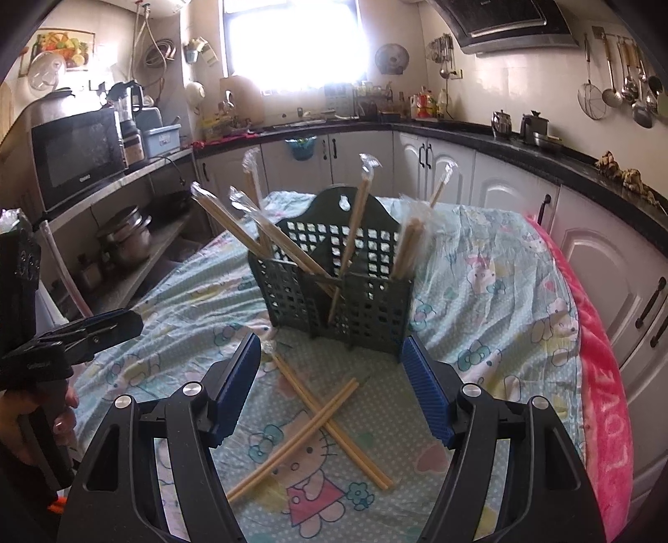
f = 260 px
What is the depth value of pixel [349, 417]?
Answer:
Approximately 217 millimetres
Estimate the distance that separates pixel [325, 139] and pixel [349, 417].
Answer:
Approximately 1506 millimetres
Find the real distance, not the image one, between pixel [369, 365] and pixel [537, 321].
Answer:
Approximately 236 millimetres
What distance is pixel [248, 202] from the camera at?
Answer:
Approximately 204 millimetres
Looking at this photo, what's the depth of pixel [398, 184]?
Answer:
Approximately 1553 millimetres
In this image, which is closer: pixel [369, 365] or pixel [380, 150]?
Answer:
Pixel [369, 365]
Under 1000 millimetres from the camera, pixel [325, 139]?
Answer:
Nope
